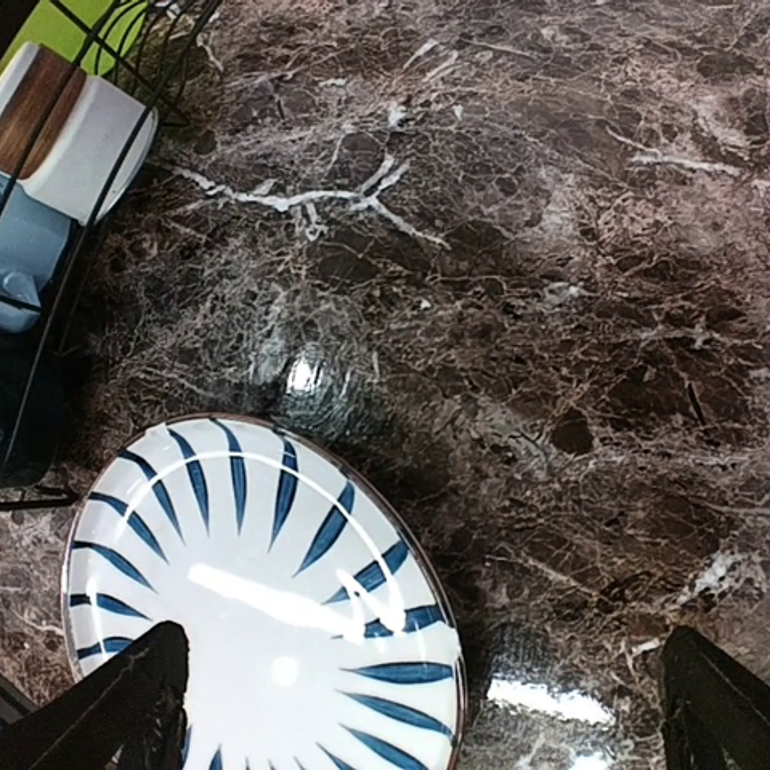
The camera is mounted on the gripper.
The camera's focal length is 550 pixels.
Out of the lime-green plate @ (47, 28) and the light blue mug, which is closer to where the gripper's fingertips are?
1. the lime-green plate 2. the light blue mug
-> 2
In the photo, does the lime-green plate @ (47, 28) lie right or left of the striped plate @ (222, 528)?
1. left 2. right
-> 1
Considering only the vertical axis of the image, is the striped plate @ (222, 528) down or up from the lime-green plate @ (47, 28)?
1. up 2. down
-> 2
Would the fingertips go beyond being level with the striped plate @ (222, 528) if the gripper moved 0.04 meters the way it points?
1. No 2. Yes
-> 1
